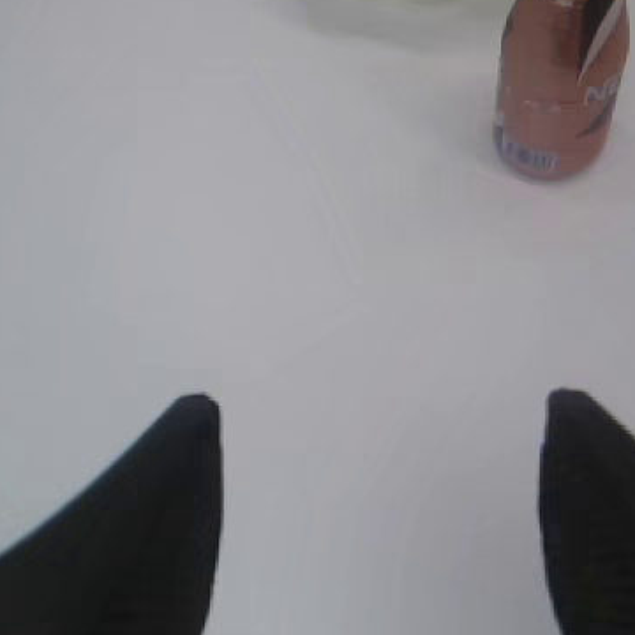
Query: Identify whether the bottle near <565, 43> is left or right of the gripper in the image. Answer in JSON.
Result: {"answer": "right"}
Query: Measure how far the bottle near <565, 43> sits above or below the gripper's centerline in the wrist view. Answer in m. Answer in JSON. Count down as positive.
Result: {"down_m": -0.015}
